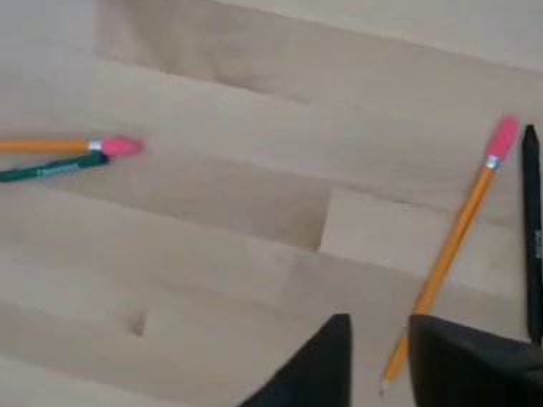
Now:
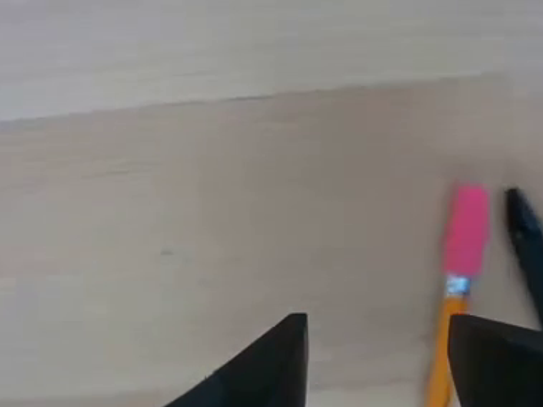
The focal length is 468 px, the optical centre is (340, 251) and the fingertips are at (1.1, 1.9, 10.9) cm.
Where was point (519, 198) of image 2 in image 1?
[532, 130]
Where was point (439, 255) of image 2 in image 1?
[486, 147]
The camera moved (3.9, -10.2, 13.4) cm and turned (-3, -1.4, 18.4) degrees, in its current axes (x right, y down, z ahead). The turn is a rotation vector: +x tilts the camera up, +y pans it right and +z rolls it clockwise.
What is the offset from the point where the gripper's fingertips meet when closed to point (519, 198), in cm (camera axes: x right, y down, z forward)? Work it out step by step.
In image 1: (532, 130)
Lens distortion: small
With the camera's turn undone = (532, 130) rotated by (3, 1.4, -18.4) degrees = (495, 44)
Disparity in y = 44 - 198 = -154 px
Pixels from centre = 44 - 251 = -207 px
Depth = (focal length × move down - pixels from centre × move ahead) / disparity = (468 × (-10.2) - (-207) × 13.4) / (-154) = (-4773.6 - (-2773.8)) / (-154) = -1999.8 / (-154) = 13.0 cm
Right of the camera = (x - centre x) × depth / focal length = (519 - 340) × 13.0 / 468 = 5.0 cm
Down from the camera = (y - centre y) × depth / focal length = (198 - 251) × 13.0 / 468 = -1.5 cm
From the fingertips = (right, down, depth) - fingertips = (5.0, -1.5, 13.0) - (1.1, 1.9, 10.9) = (3.9, -3.4, 2.1) cm
Between the fingers? no
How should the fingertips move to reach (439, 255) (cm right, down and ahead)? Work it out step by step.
In image 1: (486, 147)
Lens distortion: small
With the camera's turn undone = (486, 147) rotated by (3, 1.4, -18.4) degrees = (456, 77)
Disparity in y = 77 - 255 = -178 px
Pixels from centre = 77 - 251 = -174 px
Depth = (focal length × move down - pixels from centre × move ahead) / disparity = (468 × (-10.2) - (-174) × 13.4) / (-178) = (-4773.6 - (-2331.6)) / (-178) = -2442 / (-178) = 13.7 cm
Right of the camera = (x - centre x) × depth / focal length = (439 - 340) × 13.7 / 468 = 2.9 cm
Down from the camera = (y - centre y) × depth / focal length = (255 - 251) × 13.7 / 468 = 0.1 cm
From the fingertips = (right, down, depth) - fingertips = (2.9, 0.1, 13.7) - (1.1, 1.9, 10.9) = (1.8, -1.8, 2.8) cm
Between the fingers? no
